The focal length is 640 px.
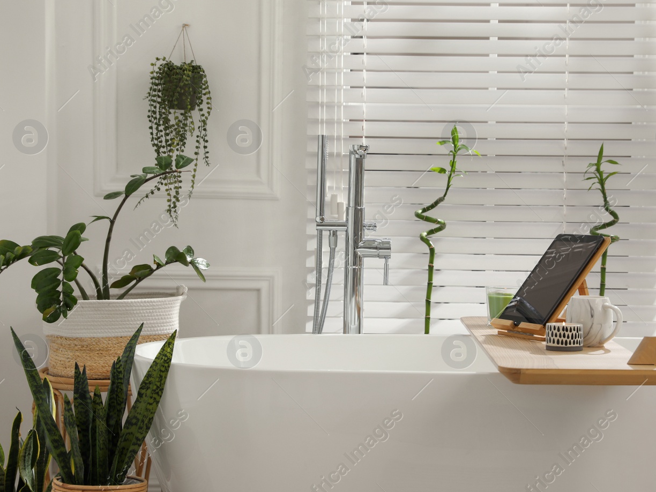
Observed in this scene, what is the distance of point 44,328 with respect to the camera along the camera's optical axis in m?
1.73

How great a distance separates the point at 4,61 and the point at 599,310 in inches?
72.9

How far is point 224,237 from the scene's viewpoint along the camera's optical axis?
212cm

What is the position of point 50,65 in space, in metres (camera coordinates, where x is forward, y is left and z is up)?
(2.08, 0.88, 0.57)

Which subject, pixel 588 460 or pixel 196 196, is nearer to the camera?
pixel 588 460

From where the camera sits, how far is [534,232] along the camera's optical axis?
214 centimetres

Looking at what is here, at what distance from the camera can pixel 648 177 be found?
2.11 meters

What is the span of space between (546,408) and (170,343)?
0.76 m

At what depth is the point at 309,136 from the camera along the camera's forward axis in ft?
6.99

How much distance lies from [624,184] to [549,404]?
116cm

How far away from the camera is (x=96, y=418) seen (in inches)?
53.5

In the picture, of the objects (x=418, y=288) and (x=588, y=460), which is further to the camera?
(x=418, y=288)

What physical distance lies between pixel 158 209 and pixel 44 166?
0.36m

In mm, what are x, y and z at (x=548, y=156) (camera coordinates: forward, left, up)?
(2129, -738, 301)

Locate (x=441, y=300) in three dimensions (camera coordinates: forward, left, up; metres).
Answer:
(2.15, -0.38, -0.18)

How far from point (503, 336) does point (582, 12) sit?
120 centimetres

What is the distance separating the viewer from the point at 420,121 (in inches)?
84.5

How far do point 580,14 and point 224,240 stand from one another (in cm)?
140

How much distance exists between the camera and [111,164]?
6.93 ft

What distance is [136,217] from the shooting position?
2.11 meters
